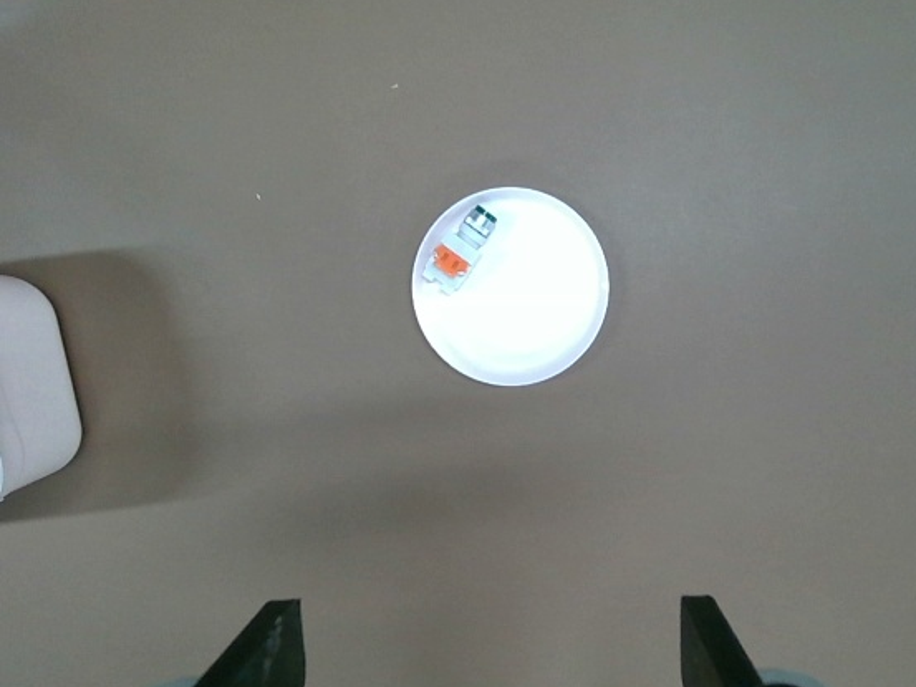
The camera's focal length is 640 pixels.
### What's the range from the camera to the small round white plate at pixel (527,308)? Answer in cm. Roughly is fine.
62

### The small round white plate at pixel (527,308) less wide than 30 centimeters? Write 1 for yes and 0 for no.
1

